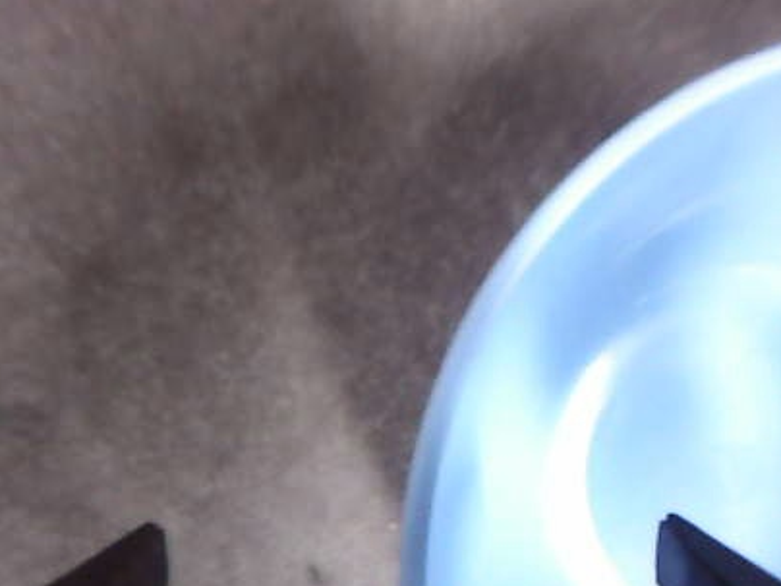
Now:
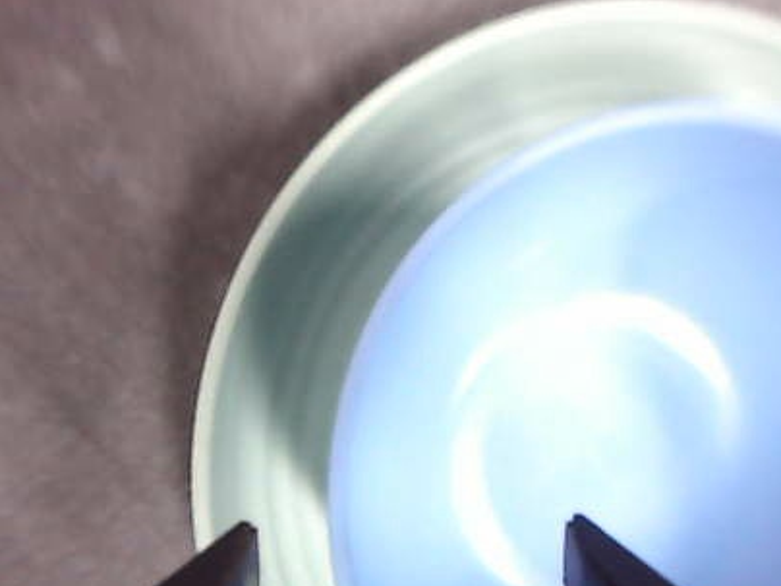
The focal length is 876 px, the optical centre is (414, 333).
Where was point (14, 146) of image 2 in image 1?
out of view
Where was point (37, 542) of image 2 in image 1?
out of view
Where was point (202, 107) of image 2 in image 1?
out of view
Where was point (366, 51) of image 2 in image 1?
out of view
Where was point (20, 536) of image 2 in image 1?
out of view
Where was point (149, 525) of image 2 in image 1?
out of view
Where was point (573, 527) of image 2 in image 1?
on the gripper
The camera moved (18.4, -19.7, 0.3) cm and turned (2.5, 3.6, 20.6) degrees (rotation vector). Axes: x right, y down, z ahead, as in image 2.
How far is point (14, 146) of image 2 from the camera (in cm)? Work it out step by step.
Match in image 1: out of view, so can't triangulate
Depth by eye ≈ 19.0 cm
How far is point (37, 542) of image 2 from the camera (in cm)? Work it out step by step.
Match in image 1: out of view, so can't triangulate
Depth by eye ≈ 18.8 cm
